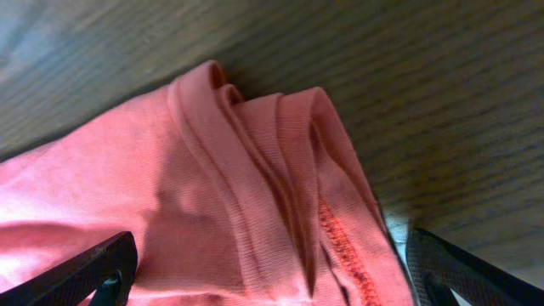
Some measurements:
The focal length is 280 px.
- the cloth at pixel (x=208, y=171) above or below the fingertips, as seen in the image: above
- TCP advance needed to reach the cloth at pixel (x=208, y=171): 15 millimeters
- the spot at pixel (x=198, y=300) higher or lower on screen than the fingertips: lower
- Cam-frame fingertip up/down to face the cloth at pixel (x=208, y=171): up
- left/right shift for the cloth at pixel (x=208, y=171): left by 22 millimeters
